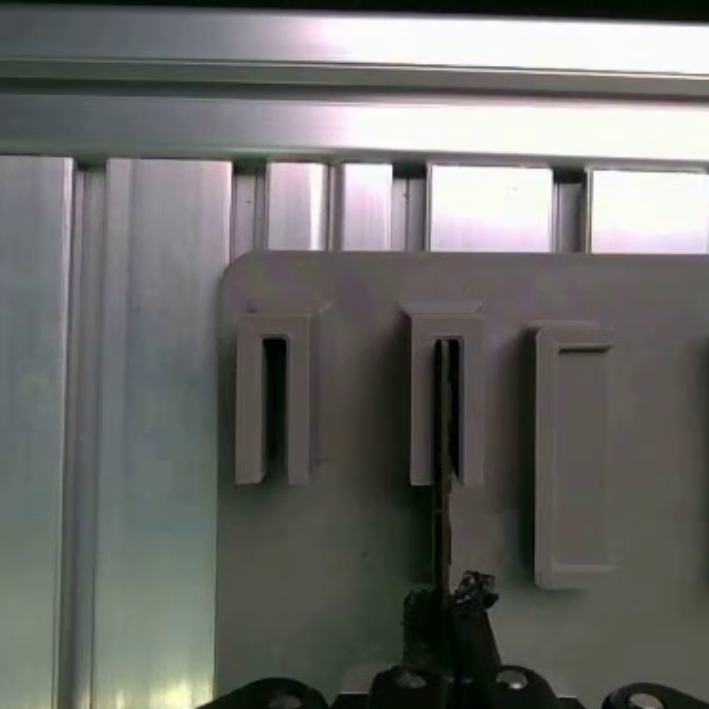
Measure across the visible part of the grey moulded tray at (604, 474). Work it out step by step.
Actual size ≈ 10.5 cm
Opposite edges: (602, 694), (606, 256)
Size in pixels = sqrt((606 - 602)^2 + (694 - 256)^2) = 438 px
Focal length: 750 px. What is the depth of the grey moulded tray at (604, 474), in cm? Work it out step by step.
Depth = focal length * actual size / size in pixels = 750 * 10.5 / 438 = 18.0 cm
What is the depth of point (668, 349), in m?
0.179
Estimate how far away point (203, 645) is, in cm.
18.2
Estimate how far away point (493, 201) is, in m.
0.183
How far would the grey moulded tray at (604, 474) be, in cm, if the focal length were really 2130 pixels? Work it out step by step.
Depth = focal length * actual size / size in pixels = 2130 * 10.5 / 438 = 51.1 cm
